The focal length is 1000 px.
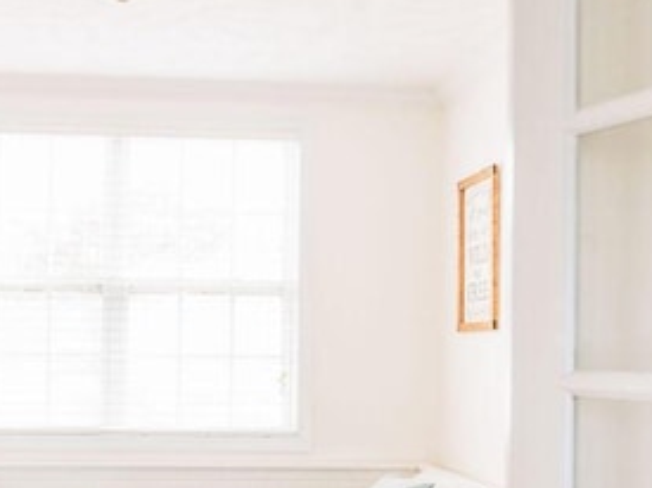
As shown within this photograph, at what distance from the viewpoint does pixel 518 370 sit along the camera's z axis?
1.38 m

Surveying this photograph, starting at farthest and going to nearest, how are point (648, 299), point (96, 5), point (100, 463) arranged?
point (100, 463) > point (96, 5) > point (648, 299)

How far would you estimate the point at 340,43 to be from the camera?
386cm

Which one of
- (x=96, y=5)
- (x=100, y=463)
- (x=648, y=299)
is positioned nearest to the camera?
(x=648, y=299)

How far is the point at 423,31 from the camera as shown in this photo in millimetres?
3758

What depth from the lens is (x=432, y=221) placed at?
4.58m

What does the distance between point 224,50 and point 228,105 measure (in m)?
0.53

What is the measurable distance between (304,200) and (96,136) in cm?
95

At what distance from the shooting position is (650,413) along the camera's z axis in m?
1.23

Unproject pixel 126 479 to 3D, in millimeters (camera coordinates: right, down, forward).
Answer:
(-845, 1006, 4139)

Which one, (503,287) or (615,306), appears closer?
(615,306)

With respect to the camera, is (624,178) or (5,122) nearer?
(624,178)

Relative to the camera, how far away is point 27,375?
4.16 meters

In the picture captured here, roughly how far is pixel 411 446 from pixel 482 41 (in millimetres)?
1740

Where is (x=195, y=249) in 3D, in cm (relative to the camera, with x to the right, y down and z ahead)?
(-57, 3, 438)

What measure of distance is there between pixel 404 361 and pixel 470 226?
70 centimetres

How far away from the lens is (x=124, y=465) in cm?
413

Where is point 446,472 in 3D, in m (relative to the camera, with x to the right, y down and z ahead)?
(0.49, 0.94, 4.14)

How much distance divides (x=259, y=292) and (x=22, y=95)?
133cm

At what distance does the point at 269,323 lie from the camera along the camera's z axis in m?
4.42

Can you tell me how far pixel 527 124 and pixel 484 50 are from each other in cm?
265

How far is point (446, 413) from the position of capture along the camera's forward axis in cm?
440

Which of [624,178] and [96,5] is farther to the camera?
[96,5]
